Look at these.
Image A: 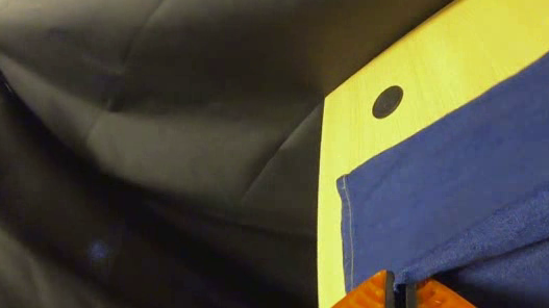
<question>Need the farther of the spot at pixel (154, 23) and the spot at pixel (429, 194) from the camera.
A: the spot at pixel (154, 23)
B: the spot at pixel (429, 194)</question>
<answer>A: the spot at pixel (154, 23)</answer>
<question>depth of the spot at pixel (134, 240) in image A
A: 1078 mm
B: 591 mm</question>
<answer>B: 591 mm</answer>
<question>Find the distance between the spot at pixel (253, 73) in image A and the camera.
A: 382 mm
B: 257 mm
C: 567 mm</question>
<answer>C: 567 mm</answer>
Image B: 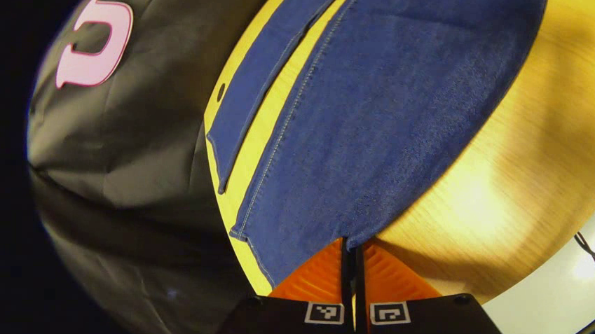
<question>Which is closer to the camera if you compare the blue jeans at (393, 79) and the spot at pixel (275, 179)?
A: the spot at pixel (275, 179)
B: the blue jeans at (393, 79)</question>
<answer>B: the blue jeans at (393, 79)</answer>
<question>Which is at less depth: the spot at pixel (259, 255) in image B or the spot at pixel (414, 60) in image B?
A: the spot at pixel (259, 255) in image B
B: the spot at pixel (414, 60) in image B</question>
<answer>B: the spot at pixel (414, 60) in image B</answer>
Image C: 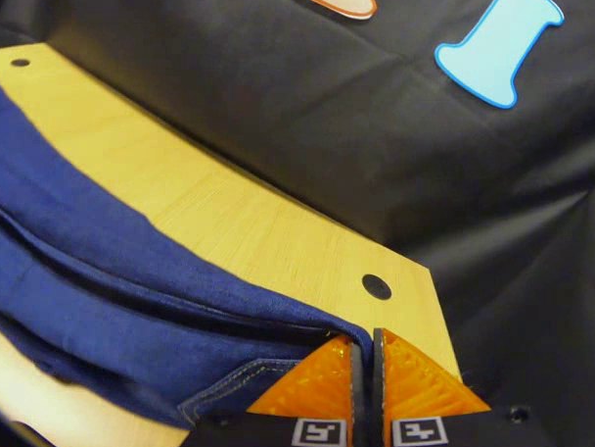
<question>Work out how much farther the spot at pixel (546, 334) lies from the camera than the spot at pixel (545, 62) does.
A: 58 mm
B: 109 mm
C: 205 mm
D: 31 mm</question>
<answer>C: 205 mm</answer>
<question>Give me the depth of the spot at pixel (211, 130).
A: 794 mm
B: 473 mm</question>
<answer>B: 473 mm</answer>
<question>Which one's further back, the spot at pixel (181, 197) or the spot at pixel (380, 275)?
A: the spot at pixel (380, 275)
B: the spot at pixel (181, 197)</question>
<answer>A: the spot at pixel (380, 275)</answer>
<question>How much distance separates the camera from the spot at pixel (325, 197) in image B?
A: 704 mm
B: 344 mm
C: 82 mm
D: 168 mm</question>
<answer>D: 168 mm</answer>
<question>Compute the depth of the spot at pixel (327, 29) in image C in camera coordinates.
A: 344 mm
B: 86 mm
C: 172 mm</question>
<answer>A: 344 mm</answer>
